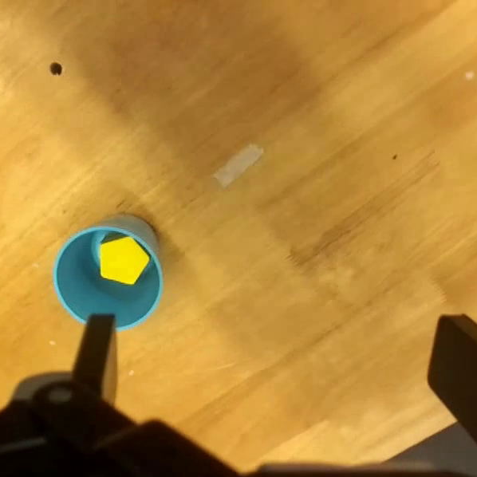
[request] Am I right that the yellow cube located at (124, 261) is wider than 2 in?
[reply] no
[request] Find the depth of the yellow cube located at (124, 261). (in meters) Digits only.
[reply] 0.460
